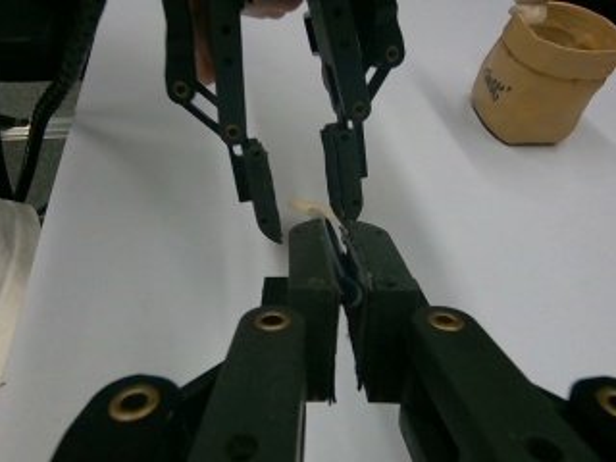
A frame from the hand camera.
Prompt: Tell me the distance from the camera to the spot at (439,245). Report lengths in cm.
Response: 24.6cm

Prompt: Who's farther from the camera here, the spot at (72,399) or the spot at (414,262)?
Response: the spot at (414,262)

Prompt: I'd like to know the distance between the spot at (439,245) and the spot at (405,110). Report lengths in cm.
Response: 13.5cm

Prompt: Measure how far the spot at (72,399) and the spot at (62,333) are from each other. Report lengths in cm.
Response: 3.3cm

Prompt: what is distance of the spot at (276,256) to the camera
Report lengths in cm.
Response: 23.1cm

